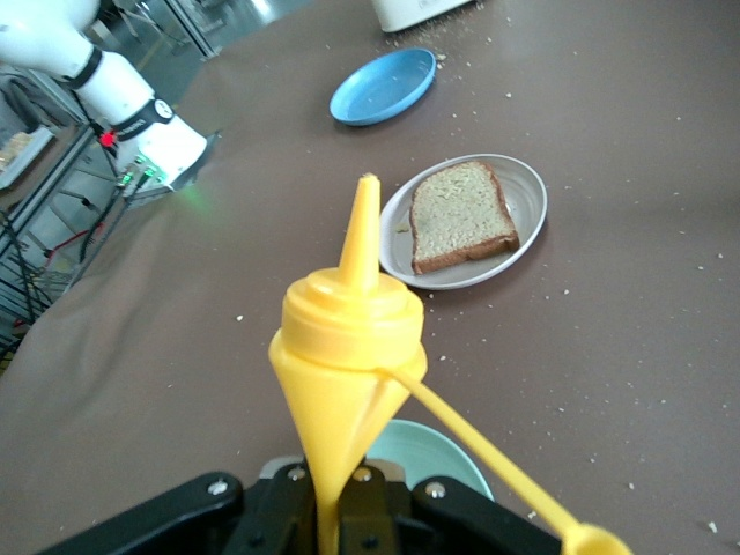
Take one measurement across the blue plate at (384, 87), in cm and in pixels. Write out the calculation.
True span ≈ 19.8 cm
Edge pixels: (332, 117), (436, 59)
Span in the image = √((436 − 332)² + (117 − 59)²) = 119 px
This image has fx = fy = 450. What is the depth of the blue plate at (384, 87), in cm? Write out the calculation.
Distance from the camera = focal length × true span / span in the image = 450 × 19.8 / 119 = 74.9 cm
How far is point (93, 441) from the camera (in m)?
0.578
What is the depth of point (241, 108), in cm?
106.4
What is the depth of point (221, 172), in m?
0.894
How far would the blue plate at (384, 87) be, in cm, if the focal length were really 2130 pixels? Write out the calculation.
Distance from the camera = focal length × true span / span in the image = 2130 × 19.8 / 119 = 354.4 cm
